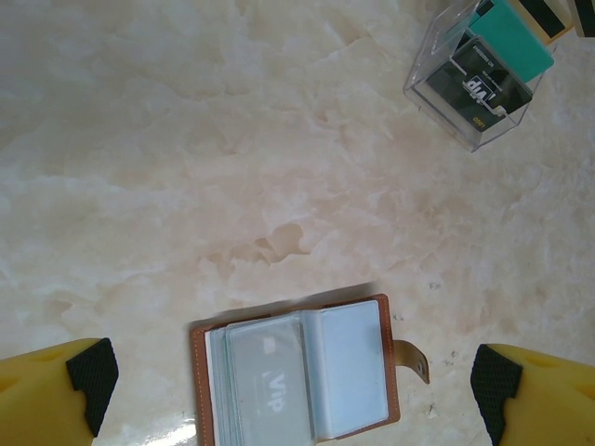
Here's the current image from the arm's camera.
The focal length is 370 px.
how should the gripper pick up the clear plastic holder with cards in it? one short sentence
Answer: Grip it gently by its sides and keep it level so the cards don't slide out.
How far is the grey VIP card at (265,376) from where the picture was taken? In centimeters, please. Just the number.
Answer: 25.1
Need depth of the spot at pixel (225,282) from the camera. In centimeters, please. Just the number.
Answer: 25.6
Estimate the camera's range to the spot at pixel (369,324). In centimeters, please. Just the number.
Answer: 28.9
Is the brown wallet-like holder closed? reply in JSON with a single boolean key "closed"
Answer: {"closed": false}
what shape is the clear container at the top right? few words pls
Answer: open rectangular box
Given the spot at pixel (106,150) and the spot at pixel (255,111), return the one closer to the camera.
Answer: spot at pixel (106,150)
